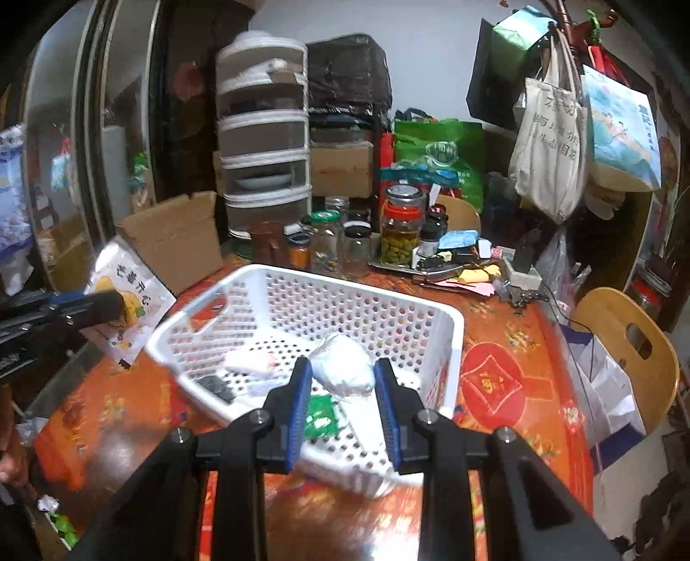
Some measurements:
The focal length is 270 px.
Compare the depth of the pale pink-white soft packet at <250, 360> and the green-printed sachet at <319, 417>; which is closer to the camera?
The green-printed sachet
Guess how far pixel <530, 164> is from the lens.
21.2 inches
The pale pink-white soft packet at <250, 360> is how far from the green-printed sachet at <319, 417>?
5.0 inches
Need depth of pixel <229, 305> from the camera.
13.6 inches
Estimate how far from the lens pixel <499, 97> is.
21.2 inches
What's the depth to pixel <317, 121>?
32.8 inches
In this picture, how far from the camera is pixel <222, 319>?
13.4 inches
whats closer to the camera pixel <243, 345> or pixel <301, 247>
Pixel <243, 345>
